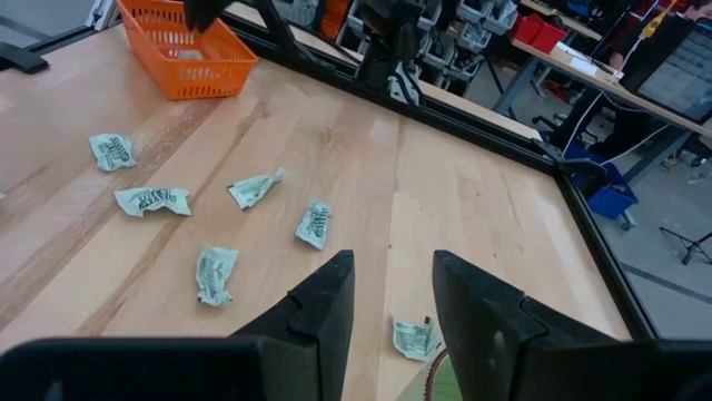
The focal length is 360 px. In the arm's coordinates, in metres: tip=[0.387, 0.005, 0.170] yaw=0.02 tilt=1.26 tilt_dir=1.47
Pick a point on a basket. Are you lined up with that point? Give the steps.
Basket: pixel (198, 66)
Going straight down, the gripper lands: below the picture
Error right in the picture ~ -0.158 m
Error up in the picture ~ 0.327 m
Picture right, in the arm's axes = (cos(yaw), sin(yaw)) = (cos(0.02), sin(0.02)) = (1.000, 0.020)
Picture up, in the arm's axes = (-sin(yaw), cos(yaw)) = (-0.020, 1.000)
Move = error right * picture right + error up * picture up = -0.158 * (1.000, 0.020) + 0.327 * (-0.020, 1.000) = (-0.165, 0.324) m
Target = tip + move = (0.387, 0.005) + (-0.165, 0.324) = (0.222, 0.329) m
Length of the move = sqrt((-0.165)**2 + 0.324**2) = 0.364 m
Lined up (within 0.02 m)? 0.364 >= 0.02, so no
